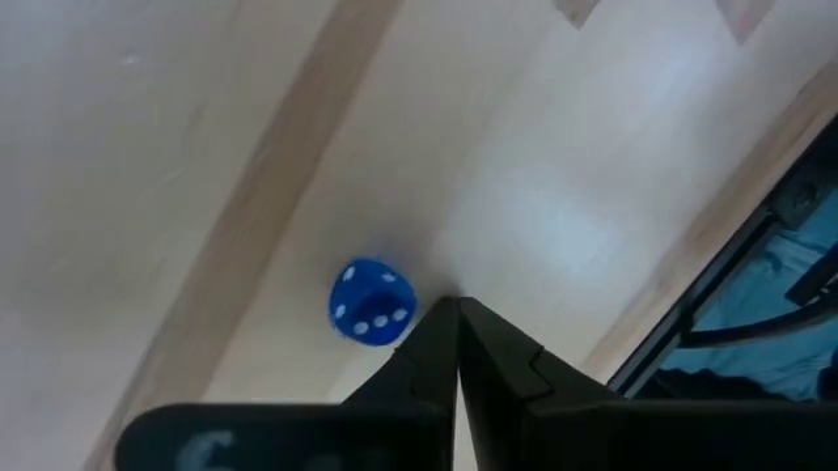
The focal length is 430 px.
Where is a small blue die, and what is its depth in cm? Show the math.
Position in the image: (373, 298)
Edges: (334, 286), (410, 320)
Apparent size = √((410 − 334)² + (320 − 286)²) = 83 px
True size ≈ 1.8 cm
Distance = focal length × true size / apparent size = 430 × 1.8 / 83 = 9.3 cm
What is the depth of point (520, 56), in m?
0.084
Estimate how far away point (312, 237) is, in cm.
8.7
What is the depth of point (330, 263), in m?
0.091
